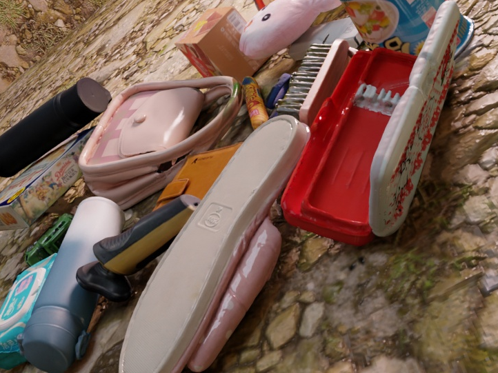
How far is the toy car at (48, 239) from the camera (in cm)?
87.4
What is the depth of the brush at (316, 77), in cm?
63.3
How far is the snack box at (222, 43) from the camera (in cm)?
91.5
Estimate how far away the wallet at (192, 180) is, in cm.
70.3
